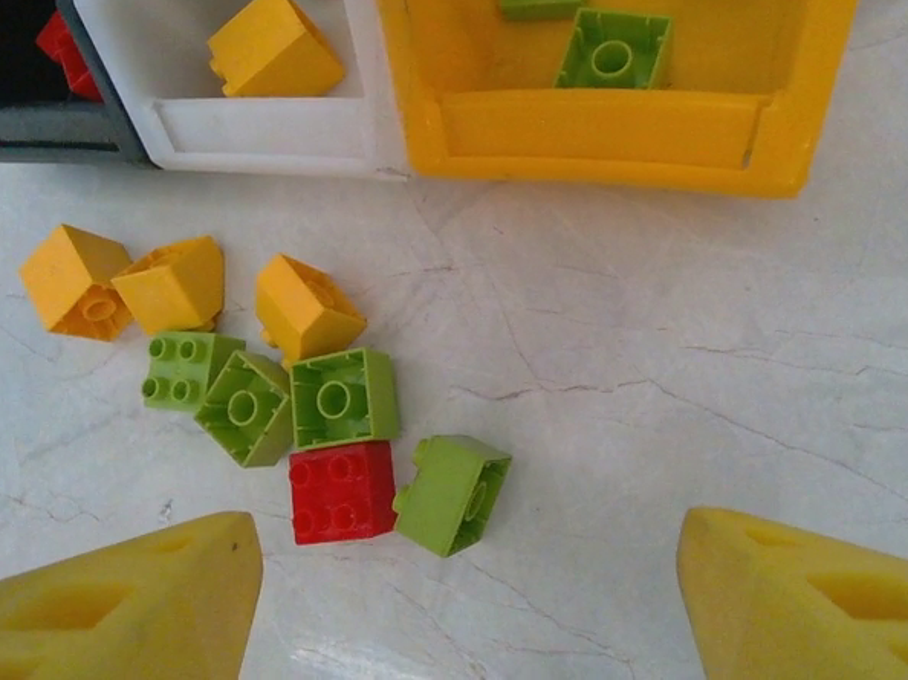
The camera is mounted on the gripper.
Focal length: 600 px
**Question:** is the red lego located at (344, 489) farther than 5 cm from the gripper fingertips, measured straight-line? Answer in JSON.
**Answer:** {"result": true}

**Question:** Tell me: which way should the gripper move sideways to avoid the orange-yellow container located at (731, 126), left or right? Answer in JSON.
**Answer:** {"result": "left"}

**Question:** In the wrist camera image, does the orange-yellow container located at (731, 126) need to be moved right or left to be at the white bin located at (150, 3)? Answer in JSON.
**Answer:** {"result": "left"}

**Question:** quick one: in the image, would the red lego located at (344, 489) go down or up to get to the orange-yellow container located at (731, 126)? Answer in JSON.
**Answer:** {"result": "up"}

